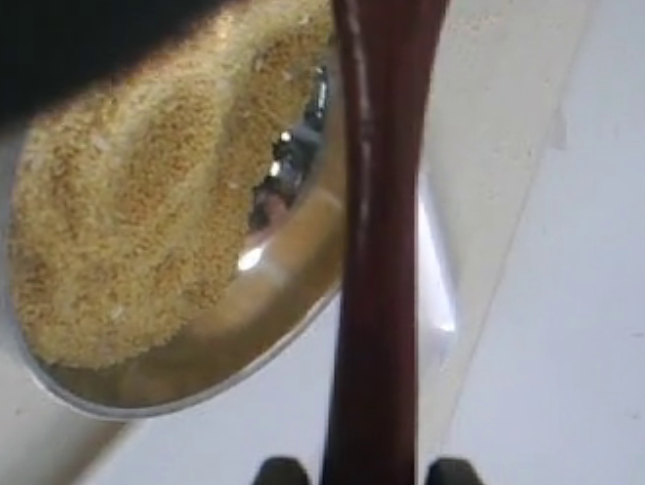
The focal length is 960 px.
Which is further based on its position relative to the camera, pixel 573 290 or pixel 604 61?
pixel 573 290

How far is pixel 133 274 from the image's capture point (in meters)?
0.243

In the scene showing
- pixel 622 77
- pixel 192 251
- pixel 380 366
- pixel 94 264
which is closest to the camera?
pixel 380 366

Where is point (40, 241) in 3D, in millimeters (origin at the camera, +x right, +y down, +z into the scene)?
(-60, 0, 209)

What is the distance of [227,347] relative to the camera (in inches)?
10.84

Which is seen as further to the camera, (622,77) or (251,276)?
(622,77)

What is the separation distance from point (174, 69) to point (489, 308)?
1.223ft

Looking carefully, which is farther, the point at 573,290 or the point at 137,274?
the point at 573,290

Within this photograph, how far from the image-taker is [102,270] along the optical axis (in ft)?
0.758

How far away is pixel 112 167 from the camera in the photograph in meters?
0.223

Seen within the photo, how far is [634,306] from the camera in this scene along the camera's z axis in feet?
1.684

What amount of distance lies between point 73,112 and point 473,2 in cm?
22.7

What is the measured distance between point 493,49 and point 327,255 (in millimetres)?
177

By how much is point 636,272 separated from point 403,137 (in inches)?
17.14

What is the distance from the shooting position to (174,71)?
0.220 m

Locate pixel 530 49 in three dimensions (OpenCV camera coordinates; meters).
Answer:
(0.096, -0.089, 0.445)

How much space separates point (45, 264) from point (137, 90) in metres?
0.043

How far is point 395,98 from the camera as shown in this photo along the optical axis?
0.104 meters

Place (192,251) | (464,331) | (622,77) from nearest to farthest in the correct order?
1. (192,251)
2. (622,77)
3. (464,331)

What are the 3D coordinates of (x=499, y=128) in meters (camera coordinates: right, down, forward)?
(0.084, -0.055, 0.459)

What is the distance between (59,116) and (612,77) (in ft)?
1.185

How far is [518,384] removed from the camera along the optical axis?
1.900 ft

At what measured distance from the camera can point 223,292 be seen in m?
0.278
